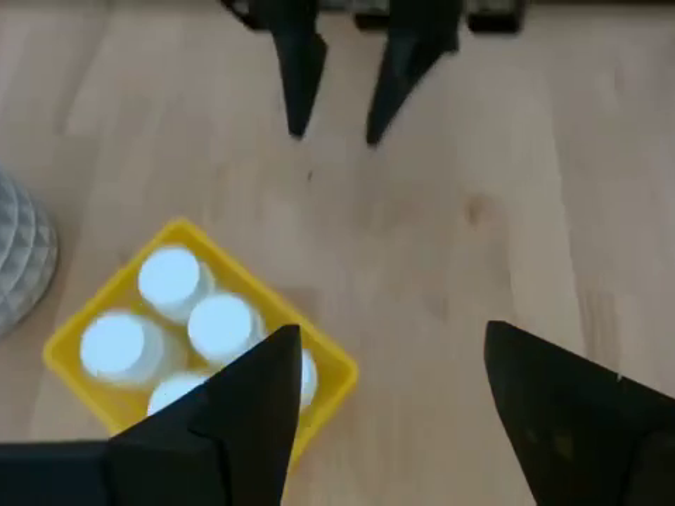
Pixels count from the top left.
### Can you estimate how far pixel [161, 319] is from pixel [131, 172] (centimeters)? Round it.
Approximately 16 cm.

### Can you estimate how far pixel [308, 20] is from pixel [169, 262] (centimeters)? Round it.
Approximately 16 cm.

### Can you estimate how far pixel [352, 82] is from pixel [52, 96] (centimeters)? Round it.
Approximately 26 cm.

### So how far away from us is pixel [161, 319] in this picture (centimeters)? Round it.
Approximately 27 cm.

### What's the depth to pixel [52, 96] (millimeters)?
Approximately 405 mm.

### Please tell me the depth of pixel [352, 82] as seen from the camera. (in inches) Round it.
Approximately 16 in.

